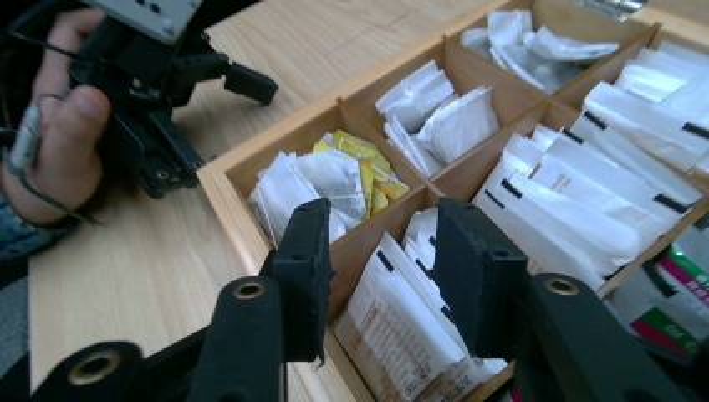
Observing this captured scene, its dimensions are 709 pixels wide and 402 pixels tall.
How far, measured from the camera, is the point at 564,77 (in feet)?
0.589

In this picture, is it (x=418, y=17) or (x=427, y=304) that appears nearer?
(x=427, y=304)

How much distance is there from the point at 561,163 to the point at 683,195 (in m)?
0.039

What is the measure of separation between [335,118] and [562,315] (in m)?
0.150

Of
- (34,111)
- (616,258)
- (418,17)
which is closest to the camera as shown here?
(616,258)

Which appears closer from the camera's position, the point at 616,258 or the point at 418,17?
the point at 616,258

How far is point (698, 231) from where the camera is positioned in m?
0.115

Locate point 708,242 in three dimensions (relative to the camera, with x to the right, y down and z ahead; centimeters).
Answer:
(10.9, 1.3, 11.2)

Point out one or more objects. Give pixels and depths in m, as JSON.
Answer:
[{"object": "white tea sachet", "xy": [402, 324], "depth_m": 0.135}]

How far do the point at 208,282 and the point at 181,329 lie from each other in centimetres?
3.0

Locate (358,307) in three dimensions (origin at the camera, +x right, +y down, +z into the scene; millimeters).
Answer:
(2, 47, 159)

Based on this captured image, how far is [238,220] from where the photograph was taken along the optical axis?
158mm

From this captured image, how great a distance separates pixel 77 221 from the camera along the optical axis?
0.919 feet

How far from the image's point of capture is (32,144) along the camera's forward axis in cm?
20.1

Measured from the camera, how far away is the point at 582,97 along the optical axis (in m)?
0.167

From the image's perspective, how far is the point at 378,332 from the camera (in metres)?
0.146

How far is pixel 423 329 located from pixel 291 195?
0.260ft

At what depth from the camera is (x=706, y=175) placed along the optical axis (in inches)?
5.12
